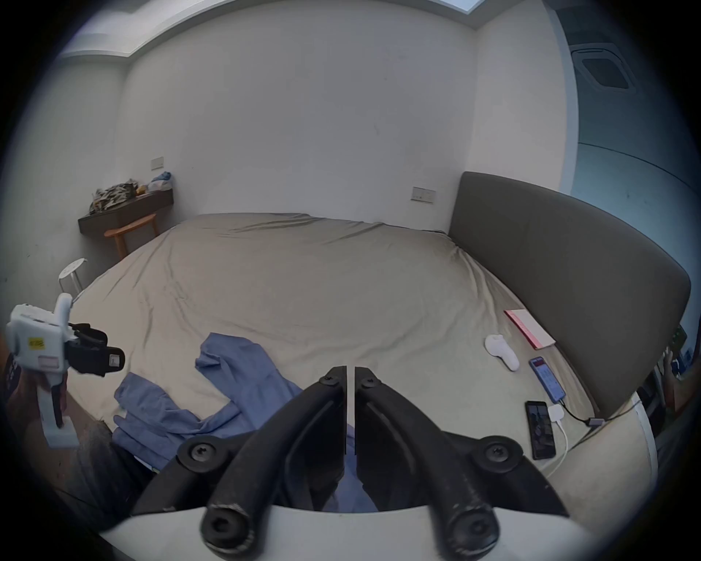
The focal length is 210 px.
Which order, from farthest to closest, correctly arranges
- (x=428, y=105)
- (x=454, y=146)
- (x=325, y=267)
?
(x=454, y=146) > (x=428, y=105) > (x=325, y=267)

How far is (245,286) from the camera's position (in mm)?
621

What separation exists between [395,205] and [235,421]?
1.449 metres

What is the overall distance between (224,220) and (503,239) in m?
1.674

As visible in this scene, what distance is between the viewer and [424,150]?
3.852ft

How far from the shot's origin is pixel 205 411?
0.271m

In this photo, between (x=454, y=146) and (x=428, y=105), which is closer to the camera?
(x=428, y=105)

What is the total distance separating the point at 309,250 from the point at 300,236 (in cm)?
18.5

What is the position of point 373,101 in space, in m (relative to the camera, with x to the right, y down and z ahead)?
(0.148, -1.155, 1.006)

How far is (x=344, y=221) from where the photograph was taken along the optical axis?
1.387 meters

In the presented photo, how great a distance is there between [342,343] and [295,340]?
0.365ft

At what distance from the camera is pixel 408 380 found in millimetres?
407

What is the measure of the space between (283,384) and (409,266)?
2.339 ft

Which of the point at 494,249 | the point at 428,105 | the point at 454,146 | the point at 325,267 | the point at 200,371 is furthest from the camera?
the point at 454,146

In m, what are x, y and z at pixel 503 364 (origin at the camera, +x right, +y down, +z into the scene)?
(0.427, 0.232, 0.446)

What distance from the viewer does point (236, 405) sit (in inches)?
11.64

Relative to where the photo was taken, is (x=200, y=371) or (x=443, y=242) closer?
(x=200, y=371)

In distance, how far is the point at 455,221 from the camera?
1313 mm

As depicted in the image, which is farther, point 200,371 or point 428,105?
point 428,105

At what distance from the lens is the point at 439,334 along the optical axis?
0.542 m

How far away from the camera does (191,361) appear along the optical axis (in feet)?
1.156

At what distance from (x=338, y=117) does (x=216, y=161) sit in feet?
3.037

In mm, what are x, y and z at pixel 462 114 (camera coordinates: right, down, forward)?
(787, -1174, 1009)
